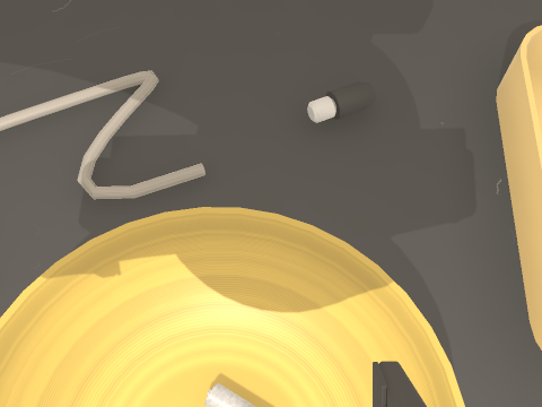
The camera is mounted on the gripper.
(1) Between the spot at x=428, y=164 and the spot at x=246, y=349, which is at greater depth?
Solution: the spot at x=428, y=164
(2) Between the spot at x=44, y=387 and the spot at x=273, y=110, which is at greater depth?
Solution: the spot at x=273, y=110
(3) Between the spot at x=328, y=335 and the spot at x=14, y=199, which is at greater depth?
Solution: the spot at x=14, y=199
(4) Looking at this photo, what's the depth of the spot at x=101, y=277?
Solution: approx. 0.263 metres
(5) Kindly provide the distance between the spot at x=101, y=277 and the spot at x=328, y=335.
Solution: approx. 0.101 metres
